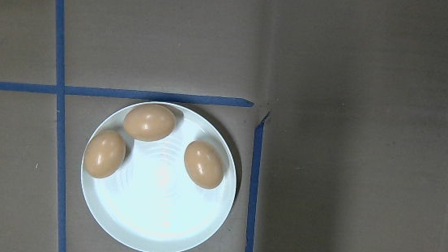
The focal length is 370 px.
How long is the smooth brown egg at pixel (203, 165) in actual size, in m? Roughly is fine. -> 0.05 meters
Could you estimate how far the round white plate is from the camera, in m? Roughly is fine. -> 0.45 meters
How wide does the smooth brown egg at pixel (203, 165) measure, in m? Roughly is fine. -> 0.04 meters
